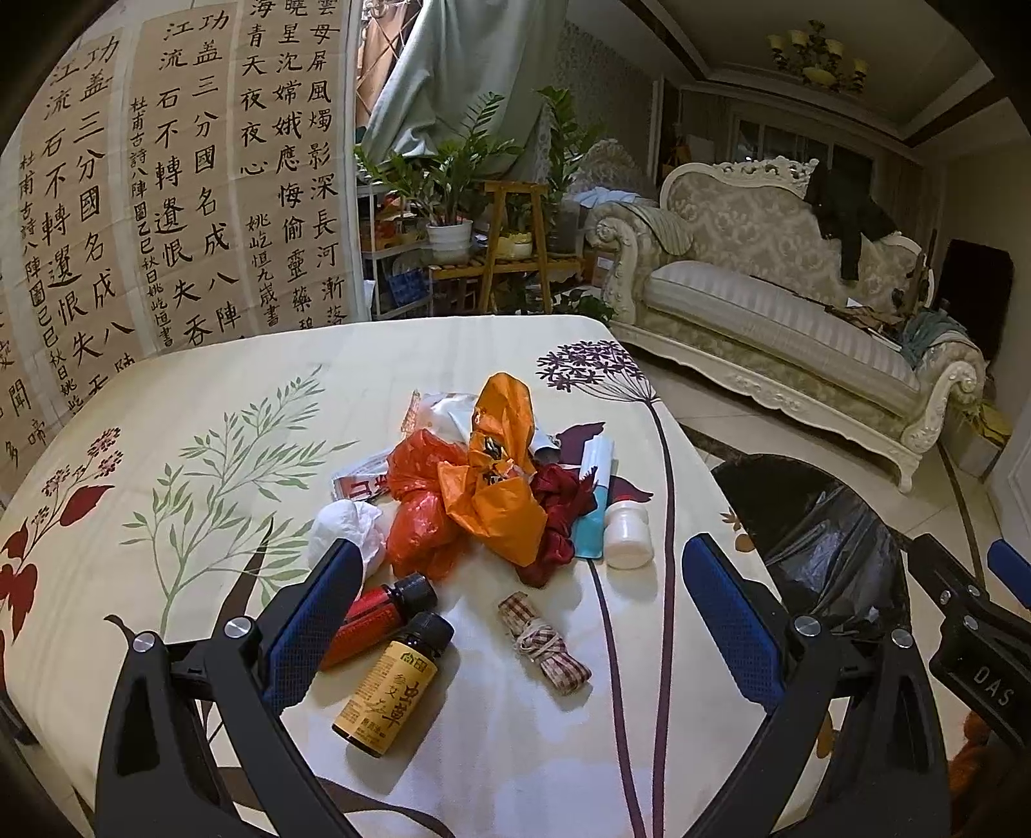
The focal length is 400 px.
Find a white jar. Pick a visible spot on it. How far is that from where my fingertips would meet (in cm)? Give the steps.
Where the fingertips would meet: pixel (519, 536), depth: about 13.1 cm
White jar: pixel (628, 535), depth: about 19.2 cm
Ahead = object depth - fingertip depth = 19.2 - 13.1 = 6.1 cm
Right of the fingertips: about 5.5 cm
Down from the fingertips: about 1.7 cm
Straight-line distance = sqrt(ahead^2 + right^2 + down^2) = sqrt(6.1^2 + 5.5^2 + 1.7^2) = 8.4 cm
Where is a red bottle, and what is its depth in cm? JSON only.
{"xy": [377, 612], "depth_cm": 15.7}
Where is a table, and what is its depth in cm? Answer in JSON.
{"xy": [192, 412], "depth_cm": 30.1}
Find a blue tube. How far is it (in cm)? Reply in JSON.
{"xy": [595, 519], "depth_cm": 21.8}
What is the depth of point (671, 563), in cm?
20.3
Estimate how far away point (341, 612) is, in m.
0.091
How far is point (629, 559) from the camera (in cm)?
19.4
